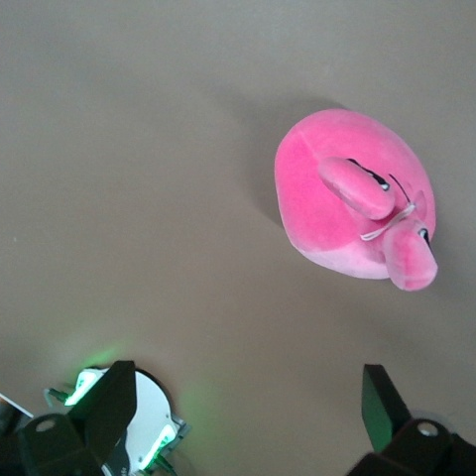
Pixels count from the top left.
Q1. left/right + up/down from the gripper axis to the pink toy at <350, 198>
Answer in m. Return JSON. Use signs: + is left and down.
A1. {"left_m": -0.064, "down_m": -0.083}

Q2. Determine the axial distance between the fingertips and the pink toy at <350, 198>. Answer in m. Return JSON.
A2. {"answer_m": 0.112}

